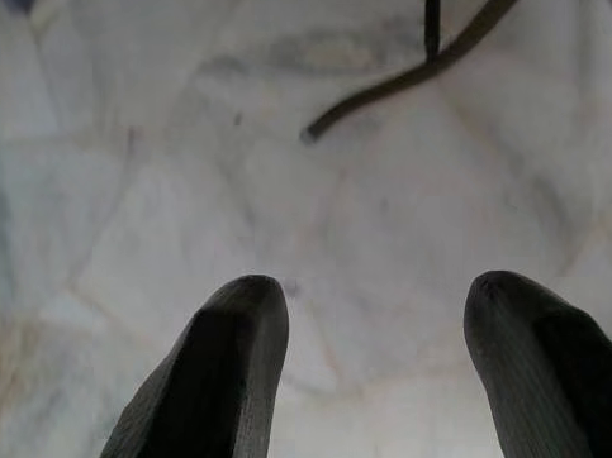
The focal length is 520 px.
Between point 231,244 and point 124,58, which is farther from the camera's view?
point 124,58

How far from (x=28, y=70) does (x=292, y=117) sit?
53.4 centimetres

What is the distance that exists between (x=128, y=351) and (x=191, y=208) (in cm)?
25.5

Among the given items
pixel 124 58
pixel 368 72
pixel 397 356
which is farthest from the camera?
pixel 124 58

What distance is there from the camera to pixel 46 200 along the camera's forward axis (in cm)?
94.5

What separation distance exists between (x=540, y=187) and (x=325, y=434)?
44.6cm

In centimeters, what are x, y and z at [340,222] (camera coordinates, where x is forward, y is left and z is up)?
(76.5, -5.1, 0.9)

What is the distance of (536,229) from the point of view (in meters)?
0.656

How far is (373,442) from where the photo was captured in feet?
2.223

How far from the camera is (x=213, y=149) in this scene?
2.831ft

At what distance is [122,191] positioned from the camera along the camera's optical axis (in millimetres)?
898

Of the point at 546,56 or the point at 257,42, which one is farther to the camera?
the point at 257,42

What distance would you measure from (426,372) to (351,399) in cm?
11.1

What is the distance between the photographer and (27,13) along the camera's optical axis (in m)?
1.029

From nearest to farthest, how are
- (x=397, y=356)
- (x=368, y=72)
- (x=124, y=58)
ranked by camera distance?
(x=397, y=356) < (x=368, y=72) < (x=124, y=58)

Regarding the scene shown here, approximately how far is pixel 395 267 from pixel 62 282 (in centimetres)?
57.9

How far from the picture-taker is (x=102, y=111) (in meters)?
0.934

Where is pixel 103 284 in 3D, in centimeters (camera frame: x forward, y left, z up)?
(88.1, 34.0, -9.4)

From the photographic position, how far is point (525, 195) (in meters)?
0.671

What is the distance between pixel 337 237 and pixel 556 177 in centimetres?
31.1

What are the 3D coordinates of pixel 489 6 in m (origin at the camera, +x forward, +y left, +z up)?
(0.474, -0.169, 0.205)

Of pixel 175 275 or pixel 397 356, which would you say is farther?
pixel 175 275

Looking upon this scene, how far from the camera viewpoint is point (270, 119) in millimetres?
845
